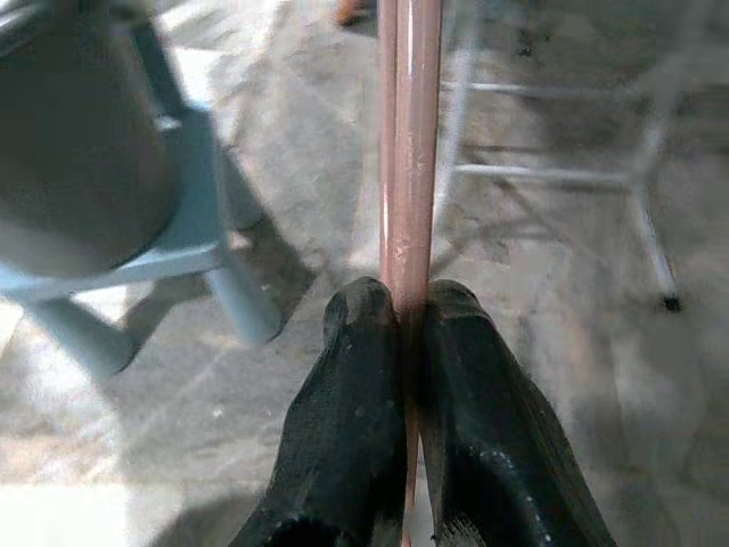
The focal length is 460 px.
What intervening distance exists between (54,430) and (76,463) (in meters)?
0.071

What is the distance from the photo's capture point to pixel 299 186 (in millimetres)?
949

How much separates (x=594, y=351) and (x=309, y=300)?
509mm

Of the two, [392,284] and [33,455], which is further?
[33,455]

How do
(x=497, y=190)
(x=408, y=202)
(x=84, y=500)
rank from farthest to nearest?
(x=497, y=190)
(x=84, y=500)
(x=408, y=202)

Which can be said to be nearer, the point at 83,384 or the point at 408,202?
the point at 408,202

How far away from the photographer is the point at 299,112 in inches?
41.28

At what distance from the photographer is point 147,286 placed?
85.2 centimetres

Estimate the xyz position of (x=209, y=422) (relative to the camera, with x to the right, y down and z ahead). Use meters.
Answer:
(-0.250, 0.246, 0.735)

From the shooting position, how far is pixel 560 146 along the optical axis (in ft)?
3.256

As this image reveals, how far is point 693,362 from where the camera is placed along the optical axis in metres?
0.808

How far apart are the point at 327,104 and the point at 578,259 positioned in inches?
25.08

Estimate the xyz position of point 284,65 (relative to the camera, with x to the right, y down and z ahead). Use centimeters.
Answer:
(-19.8, -49.7, 112.6)

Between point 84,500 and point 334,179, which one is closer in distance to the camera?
point 84,500

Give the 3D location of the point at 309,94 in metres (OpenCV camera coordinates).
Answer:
(-0.131, -0.408, 1.077)

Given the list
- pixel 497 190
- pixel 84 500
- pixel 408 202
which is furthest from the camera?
pixel 497 190

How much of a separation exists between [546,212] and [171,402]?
77.0 cm

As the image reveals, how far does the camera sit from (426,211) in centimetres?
8.3

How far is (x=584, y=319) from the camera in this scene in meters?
0.823

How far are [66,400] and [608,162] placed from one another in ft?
3.681

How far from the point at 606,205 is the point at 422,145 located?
973 mm

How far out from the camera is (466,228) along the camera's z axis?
89.7 centimetres

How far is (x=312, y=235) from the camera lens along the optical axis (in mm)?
895
